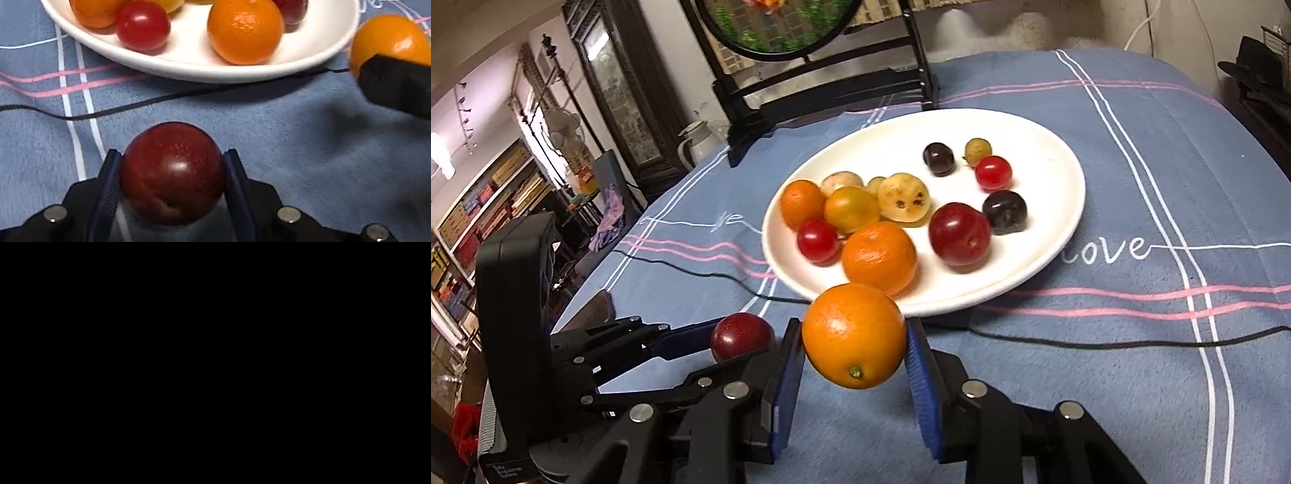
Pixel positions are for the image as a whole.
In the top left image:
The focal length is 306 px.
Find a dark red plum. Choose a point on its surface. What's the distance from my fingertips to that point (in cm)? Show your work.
Where the fingertips would meet: pixel (170, 158), depth ≈ 13.1 cm
Dark red plum: pixel (172, 173), depth ≈ 10.1 cm
Ahead = object depth - fingertip depth = 10.1 - 13.1 = -3.0 cm
Right of the fingertips ≈ 0.1 cm
Down from the fingertips ≈ -0.2 cm
Total distance = √(ahead² + right² + down²) = √((-3.0)² + 0.1² + (-0.2)²) = 3.0 cm
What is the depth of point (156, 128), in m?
0.115
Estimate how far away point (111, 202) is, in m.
0.097
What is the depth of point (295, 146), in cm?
15.7
